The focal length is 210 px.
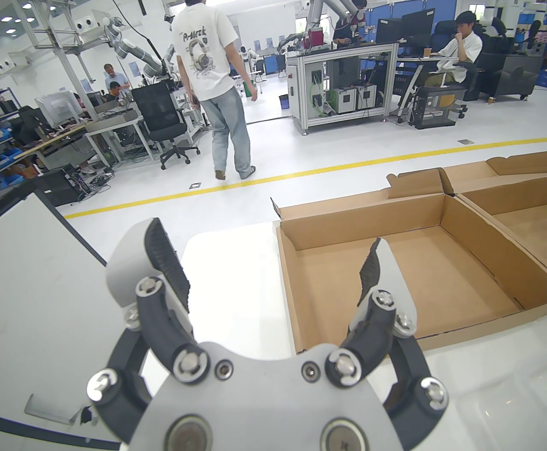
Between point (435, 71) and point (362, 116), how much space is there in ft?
3.485

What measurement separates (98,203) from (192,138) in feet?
5.925

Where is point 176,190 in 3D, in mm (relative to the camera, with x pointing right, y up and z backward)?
(-1016, 429, -2288)

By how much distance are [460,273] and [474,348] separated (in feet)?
0.386

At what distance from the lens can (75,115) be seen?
9.796ft

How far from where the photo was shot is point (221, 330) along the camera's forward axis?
31.9cm

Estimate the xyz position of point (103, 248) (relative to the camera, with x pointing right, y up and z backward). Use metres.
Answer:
(-1.415, -0.178, -1.711)

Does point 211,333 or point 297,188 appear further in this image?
point 297,188

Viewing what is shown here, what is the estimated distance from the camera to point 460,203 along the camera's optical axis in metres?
0.332

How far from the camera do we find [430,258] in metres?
0.334

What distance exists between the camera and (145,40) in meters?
2.968

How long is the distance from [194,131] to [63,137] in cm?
182.1

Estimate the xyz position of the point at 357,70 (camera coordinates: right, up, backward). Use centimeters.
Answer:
(129.6, 225.2, -279.7)

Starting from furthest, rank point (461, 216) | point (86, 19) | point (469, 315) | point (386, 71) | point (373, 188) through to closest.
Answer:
point (86, 19) > point (386, 71) > point (373, 188) > point (461, 216) > point (469, 315)

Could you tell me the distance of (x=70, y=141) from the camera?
9.389ft

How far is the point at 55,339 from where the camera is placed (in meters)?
0.366

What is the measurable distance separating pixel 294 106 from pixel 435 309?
126.02 inches

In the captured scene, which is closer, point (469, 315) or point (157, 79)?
point (469, 315)

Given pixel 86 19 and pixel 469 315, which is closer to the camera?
pixel 469 315

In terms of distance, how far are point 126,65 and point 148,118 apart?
1.717 meters

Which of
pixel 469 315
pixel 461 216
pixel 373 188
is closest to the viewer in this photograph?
pixel 469 315

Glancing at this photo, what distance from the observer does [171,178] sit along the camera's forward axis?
2560mm

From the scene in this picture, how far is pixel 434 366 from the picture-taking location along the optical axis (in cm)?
22.4
